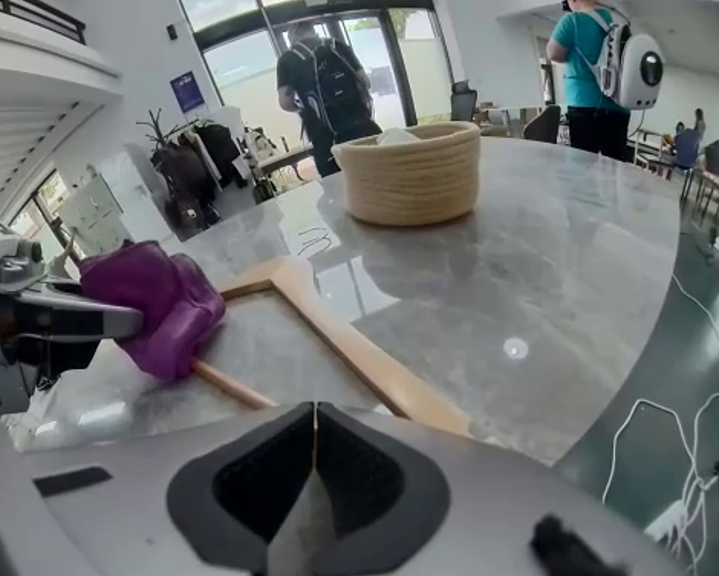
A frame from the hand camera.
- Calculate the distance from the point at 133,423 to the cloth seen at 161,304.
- Approx. 10.7 cm
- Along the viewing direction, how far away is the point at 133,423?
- Approx. 11.7 cm
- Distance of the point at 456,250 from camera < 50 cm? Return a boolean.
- True
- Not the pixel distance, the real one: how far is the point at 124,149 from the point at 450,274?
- Approx. 315.4 cm
